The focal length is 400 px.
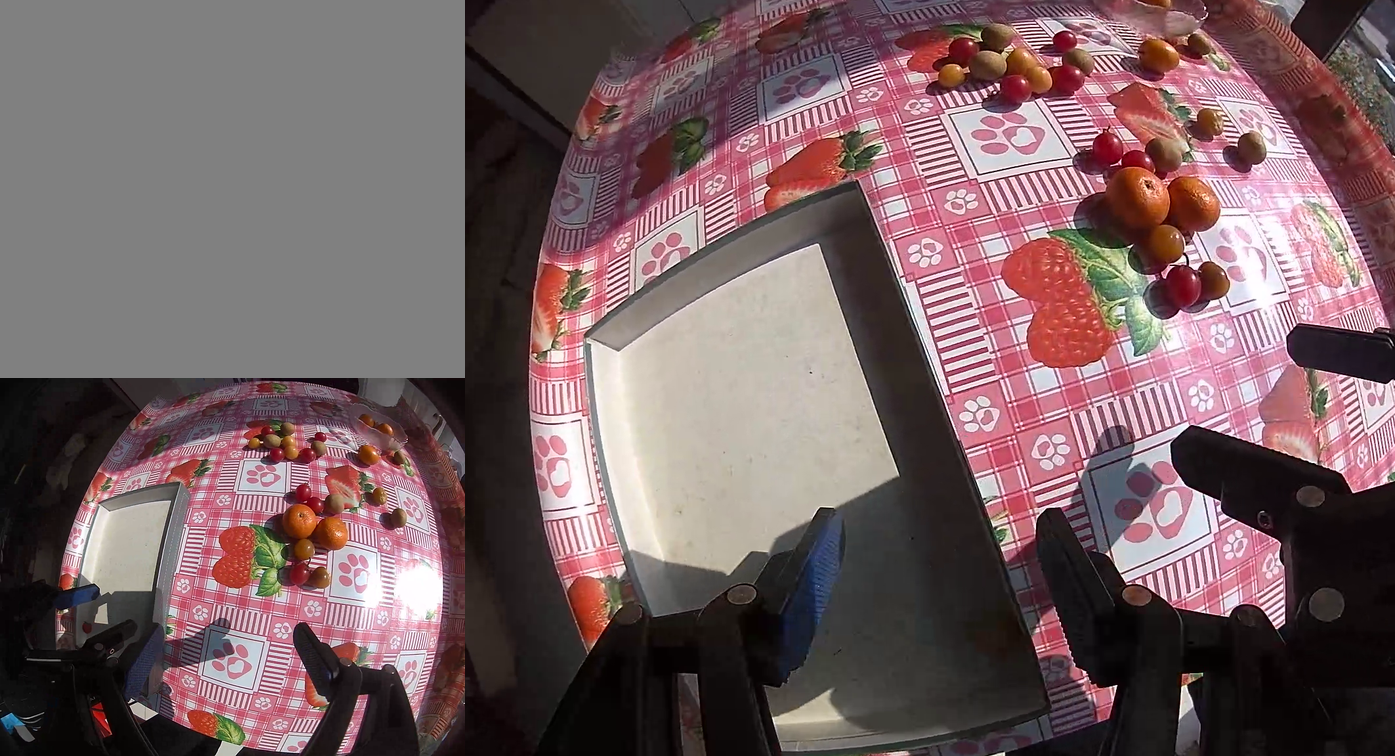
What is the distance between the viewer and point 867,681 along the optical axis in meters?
0.184

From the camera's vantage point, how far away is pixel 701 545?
20.6 cm

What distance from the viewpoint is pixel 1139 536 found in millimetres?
189

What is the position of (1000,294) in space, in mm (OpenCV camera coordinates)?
(39, -46, 217)

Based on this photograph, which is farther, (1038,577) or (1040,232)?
(1040,232)

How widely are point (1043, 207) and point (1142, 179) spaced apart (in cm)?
6.4

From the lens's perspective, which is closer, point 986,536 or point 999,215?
point 986,536

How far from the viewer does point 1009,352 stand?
21.2 centimetres

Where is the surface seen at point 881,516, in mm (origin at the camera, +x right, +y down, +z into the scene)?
(-26, 71, 201)

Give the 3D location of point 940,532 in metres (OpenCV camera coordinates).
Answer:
(0.005, 0.079, 0.197)

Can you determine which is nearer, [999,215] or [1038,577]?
[1038,577]

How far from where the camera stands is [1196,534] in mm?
184

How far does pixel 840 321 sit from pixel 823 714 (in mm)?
243

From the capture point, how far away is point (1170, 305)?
209mm

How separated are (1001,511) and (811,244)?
189 mm

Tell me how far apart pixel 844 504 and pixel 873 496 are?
1.7 centimetres

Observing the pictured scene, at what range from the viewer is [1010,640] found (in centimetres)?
18.3

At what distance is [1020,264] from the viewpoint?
0.220m

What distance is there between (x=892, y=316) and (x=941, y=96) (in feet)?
0.589

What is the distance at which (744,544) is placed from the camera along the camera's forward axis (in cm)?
20.4

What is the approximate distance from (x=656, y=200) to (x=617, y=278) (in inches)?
2.83
